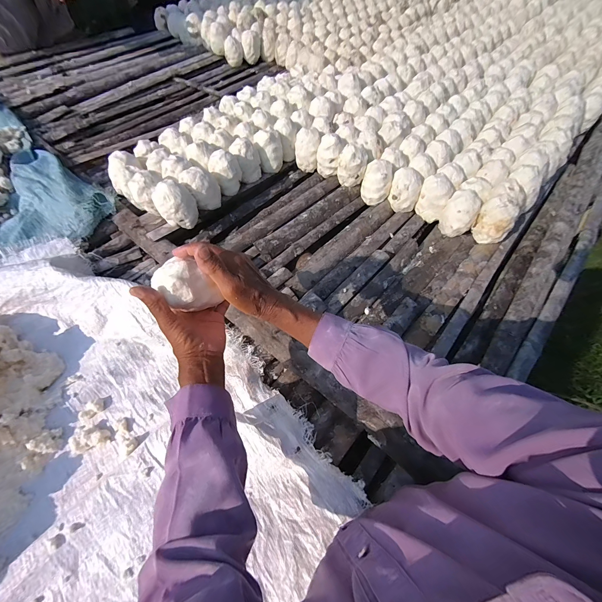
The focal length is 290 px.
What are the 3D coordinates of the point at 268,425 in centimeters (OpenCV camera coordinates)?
(-5.5, 21.4, 48.9)

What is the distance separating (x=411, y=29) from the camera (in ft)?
3.772

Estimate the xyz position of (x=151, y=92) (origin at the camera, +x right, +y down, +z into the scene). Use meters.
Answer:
(-0.548, -0.764, 1.047)

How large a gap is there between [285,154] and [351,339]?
2.270ft

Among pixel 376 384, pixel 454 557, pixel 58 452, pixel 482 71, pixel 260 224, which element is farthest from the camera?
pixel 482 71

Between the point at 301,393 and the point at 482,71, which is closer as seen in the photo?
the point at 301,393

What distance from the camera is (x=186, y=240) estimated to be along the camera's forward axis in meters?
0.723

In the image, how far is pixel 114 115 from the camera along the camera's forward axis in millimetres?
979

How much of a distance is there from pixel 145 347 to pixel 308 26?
4.503 ft

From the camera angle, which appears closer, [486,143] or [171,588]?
[171,588]

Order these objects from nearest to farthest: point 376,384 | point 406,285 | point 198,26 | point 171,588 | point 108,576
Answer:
point 171,588 → point 376,384 → point 108,576 → point 406,285 → point 198,26

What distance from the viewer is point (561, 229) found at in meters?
0.714

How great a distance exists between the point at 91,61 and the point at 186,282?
1344 millimetres

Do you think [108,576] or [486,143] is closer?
[108,576]

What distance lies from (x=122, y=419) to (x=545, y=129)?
4.206 feet

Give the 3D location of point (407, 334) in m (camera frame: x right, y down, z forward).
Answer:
(0.218, 0.069, 0.582)

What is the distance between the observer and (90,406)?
20.47 inches

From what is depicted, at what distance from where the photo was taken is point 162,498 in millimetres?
291

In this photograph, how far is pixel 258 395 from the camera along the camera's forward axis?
0.507 metres

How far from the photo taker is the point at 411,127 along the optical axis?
862 millimetres

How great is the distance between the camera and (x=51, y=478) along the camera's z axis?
0.478 m

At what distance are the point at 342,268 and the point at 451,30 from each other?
119.4 cm

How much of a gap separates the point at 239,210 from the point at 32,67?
1.047 m
